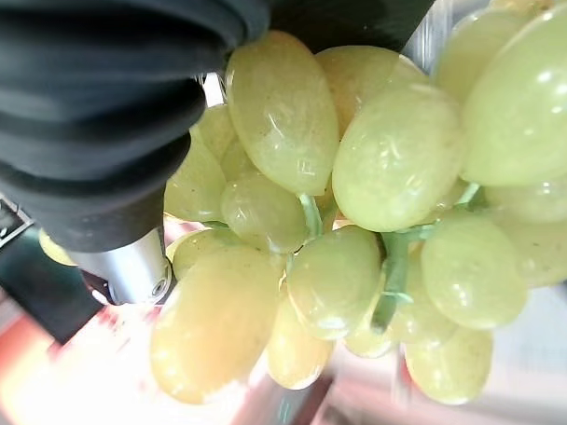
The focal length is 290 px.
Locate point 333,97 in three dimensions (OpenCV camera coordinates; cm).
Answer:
(1.3, -3.1, 8.3)

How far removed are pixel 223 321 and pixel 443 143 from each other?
68 mm

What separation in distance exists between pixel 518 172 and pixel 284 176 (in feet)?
0.17

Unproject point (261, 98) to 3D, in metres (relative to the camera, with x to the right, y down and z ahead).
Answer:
(-0.005, -0.027, 0.072)

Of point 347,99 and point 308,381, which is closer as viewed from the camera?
point 347,99

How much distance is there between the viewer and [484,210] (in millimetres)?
86

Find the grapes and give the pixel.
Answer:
(355, 200)

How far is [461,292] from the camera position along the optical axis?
0.08 m

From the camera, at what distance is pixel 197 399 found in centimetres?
7.5

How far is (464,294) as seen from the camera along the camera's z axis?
0.08m

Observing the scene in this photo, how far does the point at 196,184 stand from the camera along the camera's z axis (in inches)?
3.92

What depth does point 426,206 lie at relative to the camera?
0.237 feet

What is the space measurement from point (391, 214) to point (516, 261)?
3.8cm

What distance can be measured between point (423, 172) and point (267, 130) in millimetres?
37

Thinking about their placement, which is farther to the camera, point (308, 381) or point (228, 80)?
point (308, 381)

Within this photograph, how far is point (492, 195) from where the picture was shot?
8.2 centimetres

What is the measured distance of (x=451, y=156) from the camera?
2.61 inches
